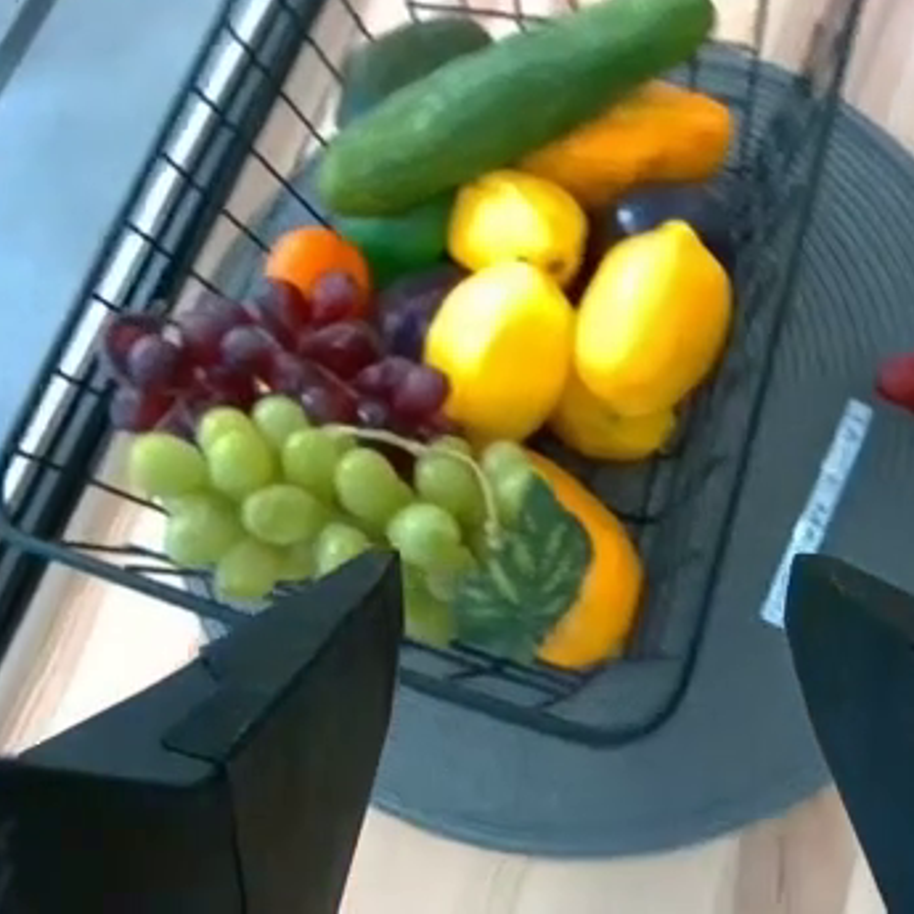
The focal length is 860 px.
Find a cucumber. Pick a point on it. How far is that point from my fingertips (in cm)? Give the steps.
Where the fingertips would meet: pixel (612, 595), depth ≈ 11.0 cm
Cucumber: pixel (523, 88), depth ≈ 31.8 cm
Ahead = object depth - fingertip depth = 31.8 - 11.0 = 20.8 cm
Right of the fingertips ≈ -1.4 cm
Down from the fingertips ≈ -15.1 cm
Distance = √(ahead² + right² + down²) = √(20.8² + (-1.4)² + (-15.1)²) = 25.7 cm
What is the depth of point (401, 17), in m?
0.452
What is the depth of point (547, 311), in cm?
30.2
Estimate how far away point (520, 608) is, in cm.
25.7
